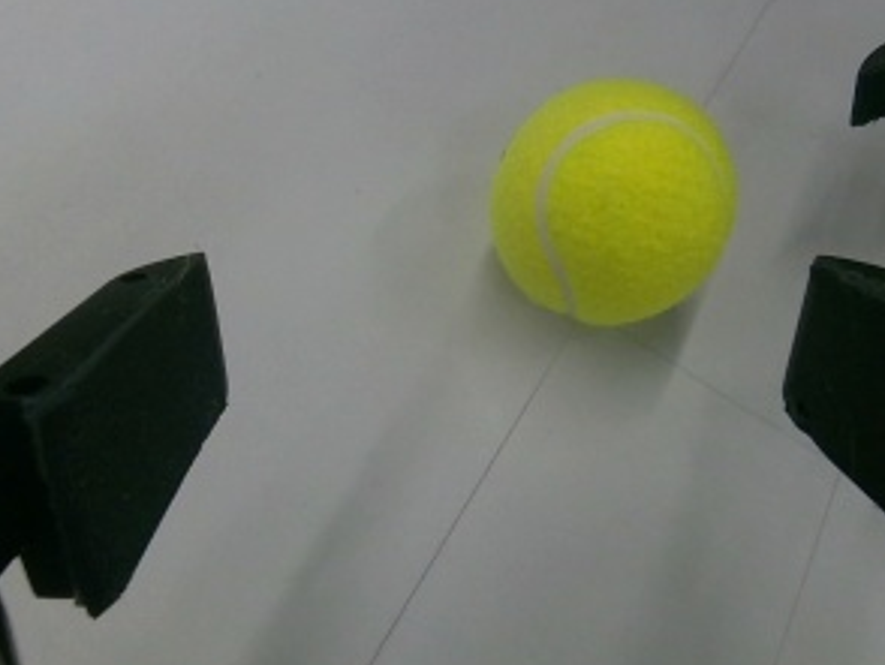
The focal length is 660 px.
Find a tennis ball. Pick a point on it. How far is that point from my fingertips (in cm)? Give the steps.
Where the fingertips would meet: pixel (492, 315), depth ≈ 10.8 cm
Tennis ball: pixel (612, 200), depth ≈ 15.3 cm
Forward = object depth - fingertip depth = 15.3 - 10.8 = 4.5 cm
Right of the fingertips ≈ 3.0 cm
Down from the fingertips ≈ -2.9 cm
Straight-line distance = sqrt(forward^2 + right^2 + down^2) = sqrt(4.5^2 + 3.0^2 + (-2.9)^2) = 6.1 cm
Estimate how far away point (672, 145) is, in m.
0.155
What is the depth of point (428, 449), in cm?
18.2
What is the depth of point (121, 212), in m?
0.196
